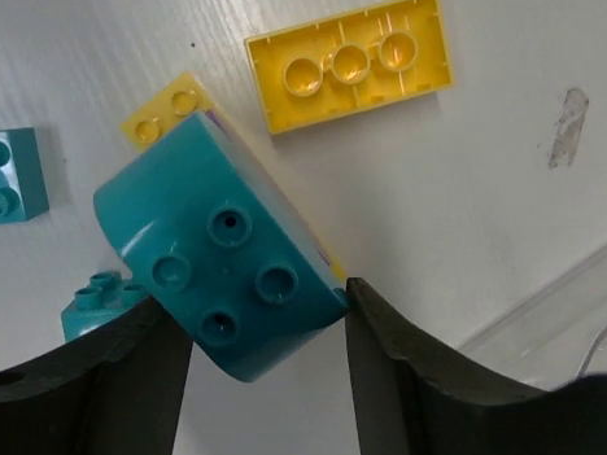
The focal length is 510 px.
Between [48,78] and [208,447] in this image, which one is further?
[208,447]

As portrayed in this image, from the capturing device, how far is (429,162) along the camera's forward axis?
195mm

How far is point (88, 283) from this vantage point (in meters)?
0.195

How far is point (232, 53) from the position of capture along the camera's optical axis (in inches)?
7.08

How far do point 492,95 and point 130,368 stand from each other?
162mm

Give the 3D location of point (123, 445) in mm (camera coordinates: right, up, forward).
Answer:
(-30, -37, 84)

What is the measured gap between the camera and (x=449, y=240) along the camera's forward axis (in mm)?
204

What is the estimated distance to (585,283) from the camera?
0.213 m

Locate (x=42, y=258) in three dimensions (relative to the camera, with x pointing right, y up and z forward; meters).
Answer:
(-0.100, -0.012, 0.191)

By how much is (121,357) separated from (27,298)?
13.4 cm

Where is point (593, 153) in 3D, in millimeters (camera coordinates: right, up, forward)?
(113, 29, 200)

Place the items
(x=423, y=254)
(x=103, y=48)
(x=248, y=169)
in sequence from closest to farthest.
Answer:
(x=248, y=169) → (x=103, y=48) → (x=423, y=254)

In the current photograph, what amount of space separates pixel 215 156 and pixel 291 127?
0.061 metres

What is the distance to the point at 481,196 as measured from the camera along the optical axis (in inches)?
7.89

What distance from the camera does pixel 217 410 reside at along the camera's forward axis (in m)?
0.213

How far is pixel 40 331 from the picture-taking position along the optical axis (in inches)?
7.80

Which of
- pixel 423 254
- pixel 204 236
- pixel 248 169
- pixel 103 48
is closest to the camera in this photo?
pixel 204 236

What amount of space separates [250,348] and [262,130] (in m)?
0.097

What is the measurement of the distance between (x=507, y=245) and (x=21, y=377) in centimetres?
18.2

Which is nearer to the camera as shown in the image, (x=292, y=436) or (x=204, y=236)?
(x=204, y=236)

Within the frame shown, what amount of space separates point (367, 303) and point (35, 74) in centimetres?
14.3

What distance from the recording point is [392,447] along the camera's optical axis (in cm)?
7.9
